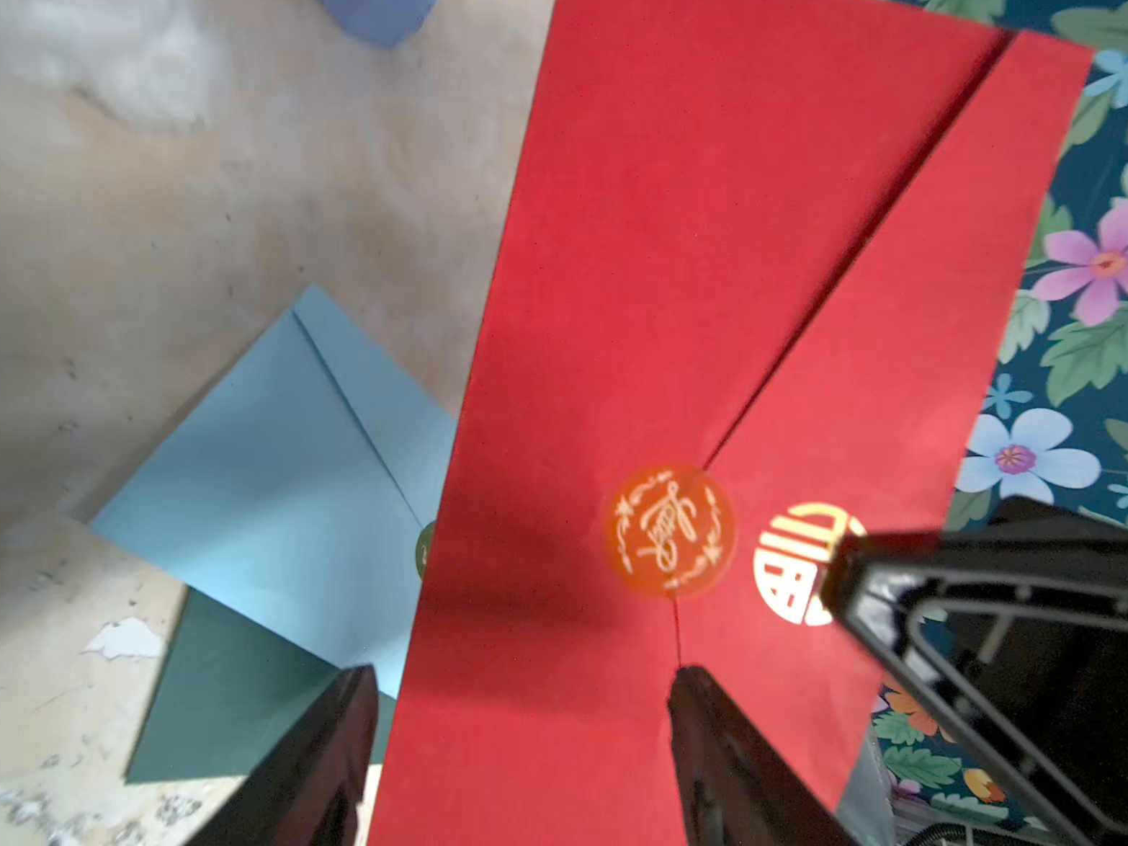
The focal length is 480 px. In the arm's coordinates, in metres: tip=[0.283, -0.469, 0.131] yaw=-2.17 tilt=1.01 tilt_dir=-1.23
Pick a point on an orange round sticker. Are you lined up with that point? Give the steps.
Orange round sticker: pixel (670, 532)
Where the gripper would land, going straight down: (533, 689)
Gap right in the picture ≈ 0.033 m
Gap up in the picture ≈ 0.028 m
Picture right, in the arm's axes = (cos(yaw), sin(yaw)) = (cos(-2.17), sin(-2.17)) = (-0.564, -0.826)
Picture up, in the arm's axes = (-sin(yaw), cos(yaw)) = (0.826, -0.564)
Move = gap right * picture right + gap up * picture up = 0.033 * (-0.564, -0.826) + 0.028 * (0.826, -0.564) = (0.005, -0.043) m
Target = tip + move = (0.283, -0.469) + (0.005, -0.043) = (0.288, -0.512) m
Length of the move = sqrt(0.005^2 + (-0.043)^2) = 0.043 m
Lined up (within 0.02 m)? 0.043 >= 0.02, so no
